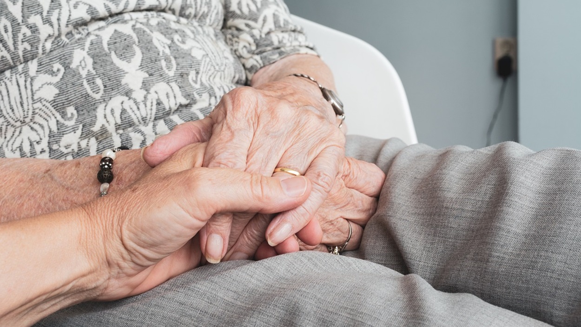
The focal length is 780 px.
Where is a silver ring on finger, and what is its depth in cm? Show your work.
Location: (341, 247)
Edges: (332, 254), (352, 229)
Size in pixels = √((352 − 332)² + (254 − 229)²) = 32 px
True size ≈ 2.1 cm
Depth = focal length × true size ÷ size in pixels = 780 × 2.1 ÷ 32 = 51.2 cm
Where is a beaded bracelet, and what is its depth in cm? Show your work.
Location: (107, 168)
Edges: (101, 195), (113, 148)
Size in pixels = √((113 − 101)² + (195 − 148)²) = 49 px
True size ≈ 3.0 cm
Depth = focal length × true size ÷ size in pixels = 780 × 3.0 ÷ 49 = 47.8 cm
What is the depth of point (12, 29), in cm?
50.1
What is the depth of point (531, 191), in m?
0.43
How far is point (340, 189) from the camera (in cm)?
51.0
